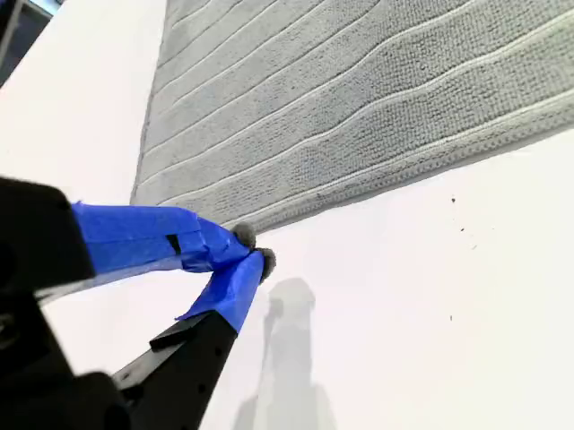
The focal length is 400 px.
**Question:** What distance is the surface at 175,40 from the camera at?
A) 0.110 metres B) 0.545 metres C) 0.188 metres D) 0.320 metres
**Answer:** D

**Question:** Quick one: the surface at 217,50 nearer the lens than the surface at 510,137?
A) No B) Yes
**Answer:** A

**Question:** How much extra distance from the camera does the surface at 405,323 have compared with the surface at 536,324?
A) 0.022 metres B) 0.011 metres
**Answer:** A

**Question:** What's the camera depth reading for the surface at 403,355?
A) 0.196 metres B) 0.121 metres C) 0.046 metres D) 0.075 metres
**Answer:** B

**Question:** Depth reading at the surface at 248,85?
A) 0.158 metres B) 0.224 metres C) 0.318 metres D) 0.111 metres
**Answer:** B

